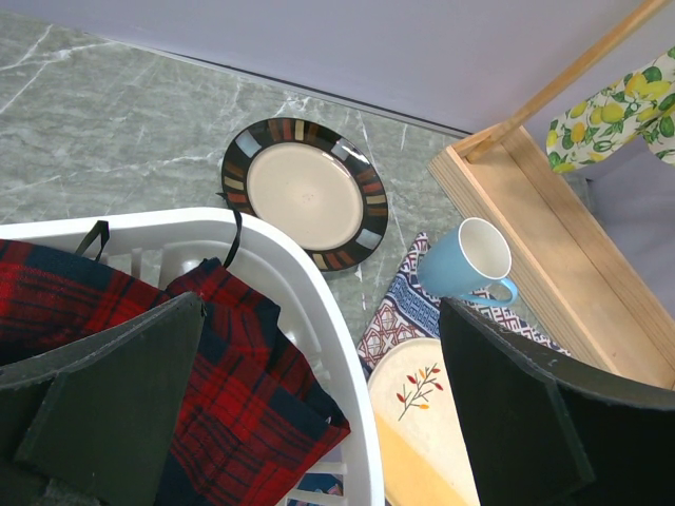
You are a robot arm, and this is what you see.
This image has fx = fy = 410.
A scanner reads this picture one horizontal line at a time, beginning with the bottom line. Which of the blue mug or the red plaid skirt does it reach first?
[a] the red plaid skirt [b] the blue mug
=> a
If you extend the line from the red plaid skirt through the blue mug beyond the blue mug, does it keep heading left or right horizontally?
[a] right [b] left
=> a
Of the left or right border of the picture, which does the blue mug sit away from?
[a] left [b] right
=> a
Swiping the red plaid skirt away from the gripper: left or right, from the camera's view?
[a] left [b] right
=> a
